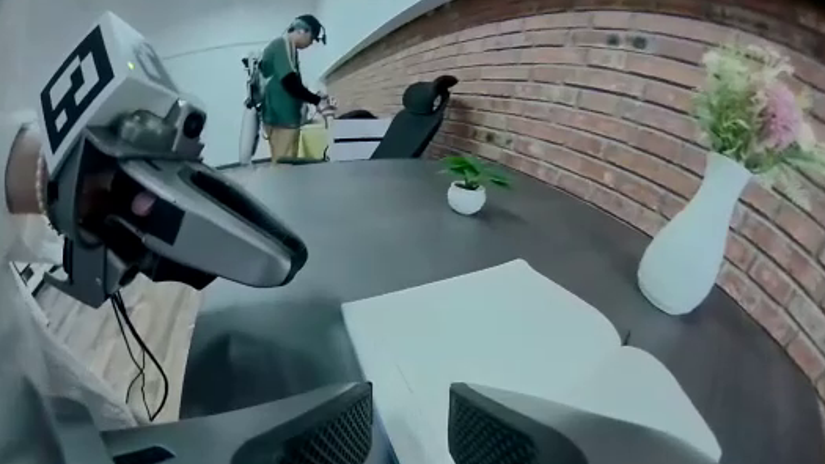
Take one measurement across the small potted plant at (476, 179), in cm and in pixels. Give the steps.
Real span ≈ 8.0 cm
Edge pixels: (476, 161), (476, 211)
Apparent span = 211 - 161 = 50 px
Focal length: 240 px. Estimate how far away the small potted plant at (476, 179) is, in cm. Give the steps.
Distance from the camera = focal length · real span / apparent span = 240 · 8.0 / 50 = 38.4 cm
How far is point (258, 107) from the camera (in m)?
1.388
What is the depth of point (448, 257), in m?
0.283
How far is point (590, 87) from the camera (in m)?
0.445
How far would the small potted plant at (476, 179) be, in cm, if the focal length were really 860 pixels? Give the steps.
Distance from the camera = focal length · real span / apparent span = 860 · 8.0 / 50 = 137.6 cm
